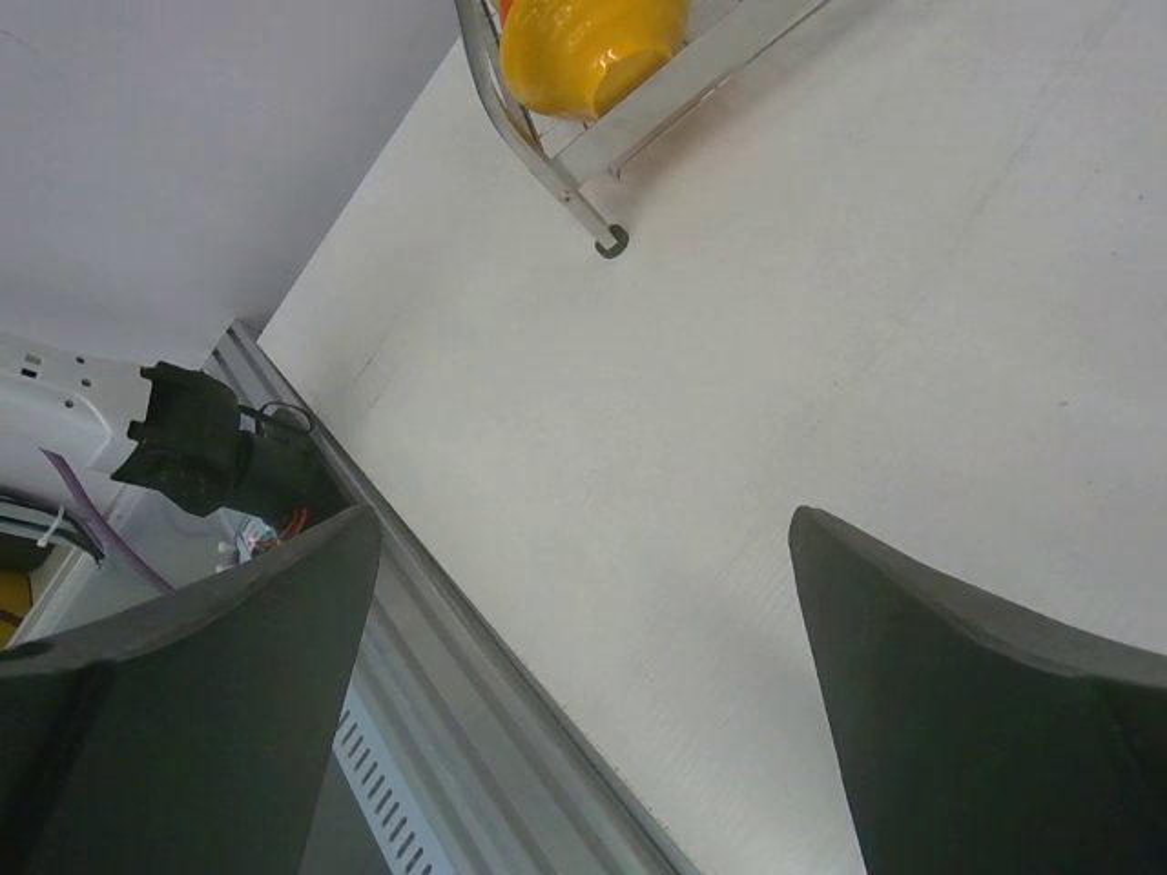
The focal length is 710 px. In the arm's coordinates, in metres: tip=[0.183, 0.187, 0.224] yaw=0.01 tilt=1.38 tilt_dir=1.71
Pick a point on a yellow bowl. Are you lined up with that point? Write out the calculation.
Yellow bowl: at (577, 55)
Where the gripper would land if lowered straight down: (855, 668)
Gap right in the picture ≈ -0.067 m
Gap up in the picture ≈ 0.316 m
Picture right, in the arm's axes = (cos(yaw), sin(yaw)) = (cos(0.01), sin(0.01)) = (1.000, 0.010)
Picture up, in the arm's axes = (-sin(yaw), cos(yaw)) = (-0.010, 1.000)
Move = gap right * picture right + gap up * picture up = -0.067 * (1.000, 0.010) + 0.316 * (-0.010, 1.000) = (-0.070, 0.315) m
Target = tip + move = (0.183, 0.187) + (-0.070, 0.315) = (0.113, 0.502) m
Length of the move = sqrt((-0.070)^2 + 0.315^2) = 0.323 m
Lined up (within 0.02 m)? 0.323 >= 0.02, so no
